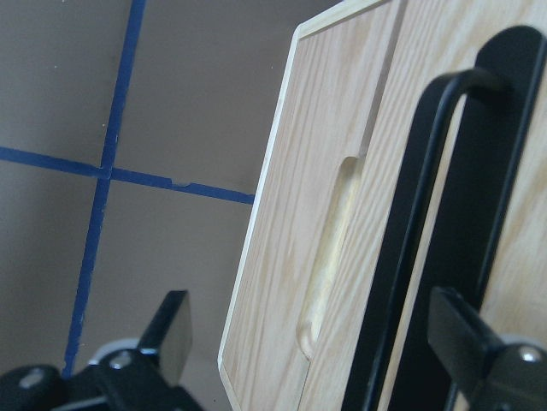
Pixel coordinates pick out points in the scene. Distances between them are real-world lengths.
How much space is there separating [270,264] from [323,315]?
0.082m

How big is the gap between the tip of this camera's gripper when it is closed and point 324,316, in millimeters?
75

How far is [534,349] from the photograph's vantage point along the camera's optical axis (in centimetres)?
9.9

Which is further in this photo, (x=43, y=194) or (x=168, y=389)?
(x=43, y=194)

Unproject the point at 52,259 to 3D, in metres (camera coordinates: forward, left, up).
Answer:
(0.322, 0.184, -0.045)

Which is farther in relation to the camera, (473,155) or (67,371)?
(67,371)

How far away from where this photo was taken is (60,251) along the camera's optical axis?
32.2 cm

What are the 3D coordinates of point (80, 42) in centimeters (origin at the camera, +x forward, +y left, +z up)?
(29.7, 14.9, 12.1)

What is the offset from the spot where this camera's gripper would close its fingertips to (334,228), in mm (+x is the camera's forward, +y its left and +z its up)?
(81, -21, 24)

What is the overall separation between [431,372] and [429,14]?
0.158 meters

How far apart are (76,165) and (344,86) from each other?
214mm

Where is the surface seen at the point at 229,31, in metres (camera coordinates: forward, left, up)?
(0.331, 0.042, 0.143)

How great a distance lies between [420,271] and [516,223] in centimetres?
4.1

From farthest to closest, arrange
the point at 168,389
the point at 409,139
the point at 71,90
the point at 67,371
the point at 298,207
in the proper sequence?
1. the point at 67,371
2. the point at 71,90
3. the point at 298,207
4. the point at 409,139
5. the point at 168,389

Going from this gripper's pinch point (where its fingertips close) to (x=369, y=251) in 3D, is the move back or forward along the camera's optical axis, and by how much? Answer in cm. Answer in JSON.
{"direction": "forward", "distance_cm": 4.1}

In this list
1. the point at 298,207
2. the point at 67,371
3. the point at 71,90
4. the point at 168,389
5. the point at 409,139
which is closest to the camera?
the point at 168,389

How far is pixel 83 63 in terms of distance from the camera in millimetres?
301

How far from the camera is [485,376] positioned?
0.335 ft

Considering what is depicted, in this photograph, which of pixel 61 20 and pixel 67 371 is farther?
pixel 67 371

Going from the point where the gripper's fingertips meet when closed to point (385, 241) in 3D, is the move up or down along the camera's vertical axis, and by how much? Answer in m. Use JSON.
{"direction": "up", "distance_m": 0.025}

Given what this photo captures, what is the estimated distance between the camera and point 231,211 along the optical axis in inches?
14.32

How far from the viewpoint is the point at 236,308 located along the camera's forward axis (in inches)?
14.36

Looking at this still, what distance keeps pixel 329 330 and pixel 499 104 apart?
0.141m

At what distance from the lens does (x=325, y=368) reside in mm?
217

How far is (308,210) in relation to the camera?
267 mm

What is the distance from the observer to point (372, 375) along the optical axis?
0.146 meters

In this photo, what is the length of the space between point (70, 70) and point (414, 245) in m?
0.283
